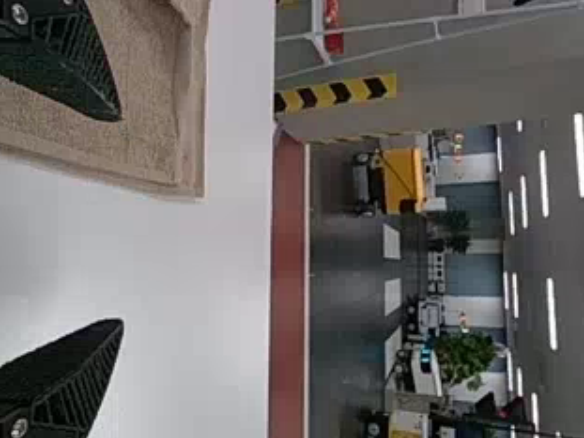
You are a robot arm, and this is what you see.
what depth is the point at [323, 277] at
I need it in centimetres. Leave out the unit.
357.1
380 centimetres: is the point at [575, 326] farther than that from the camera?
yes
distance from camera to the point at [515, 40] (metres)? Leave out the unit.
1.881
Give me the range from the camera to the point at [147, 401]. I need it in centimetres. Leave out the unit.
33.1
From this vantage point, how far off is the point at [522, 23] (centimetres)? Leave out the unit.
188.2
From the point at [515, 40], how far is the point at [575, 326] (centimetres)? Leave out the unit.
564.8
